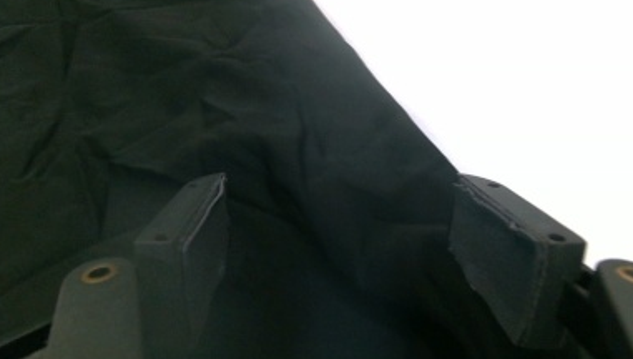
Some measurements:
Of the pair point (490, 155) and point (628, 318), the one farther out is point (490, 155).
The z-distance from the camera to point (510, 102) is 18.0 centimeters.
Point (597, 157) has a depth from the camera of 16.2 centimeters.
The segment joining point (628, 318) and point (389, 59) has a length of 17.2 centimeters.
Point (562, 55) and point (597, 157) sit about 6.4 centimeters from each other.
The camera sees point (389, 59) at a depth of 20.1 centimeters.
